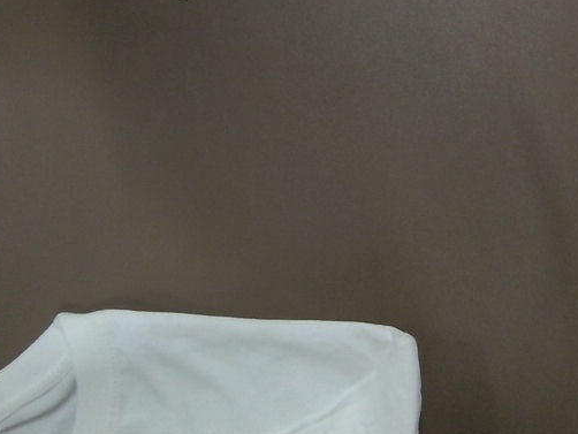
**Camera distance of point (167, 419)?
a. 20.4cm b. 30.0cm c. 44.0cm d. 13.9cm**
b

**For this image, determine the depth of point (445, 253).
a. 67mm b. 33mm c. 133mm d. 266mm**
d

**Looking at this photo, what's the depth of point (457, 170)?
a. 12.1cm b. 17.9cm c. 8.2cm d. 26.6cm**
d

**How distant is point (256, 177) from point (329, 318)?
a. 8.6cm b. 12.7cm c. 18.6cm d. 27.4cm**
a

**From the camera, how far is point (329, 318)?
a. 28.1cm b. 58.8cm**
a

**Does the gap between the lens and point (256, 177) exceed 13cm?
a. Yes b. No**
a

